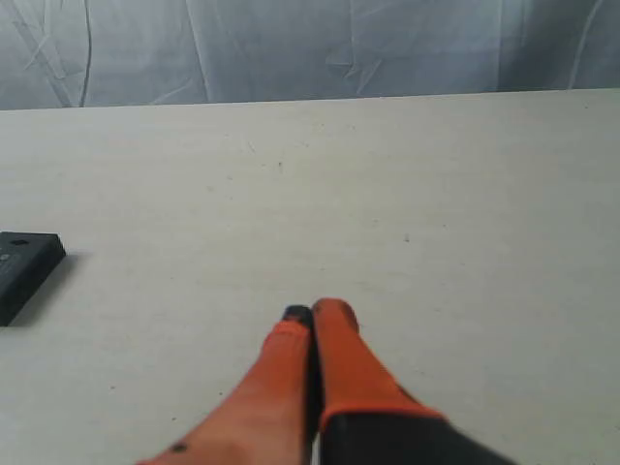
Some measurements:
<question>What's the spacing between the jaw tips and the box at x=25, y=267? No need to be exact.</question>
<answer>It's 13 in.</answer>
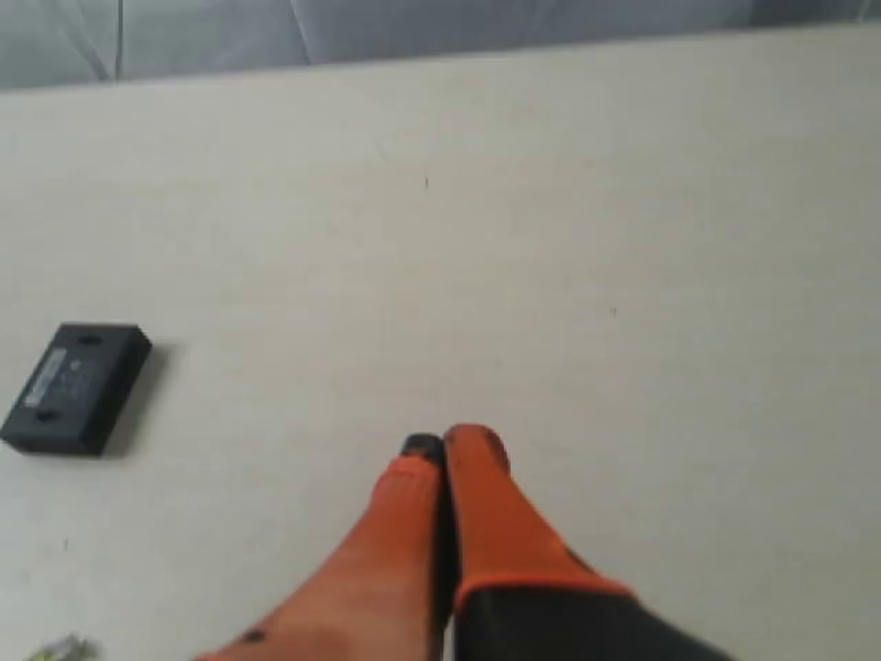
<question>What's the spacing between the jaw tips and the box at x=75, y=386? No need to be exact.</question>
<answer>It's 14 in.</answer>
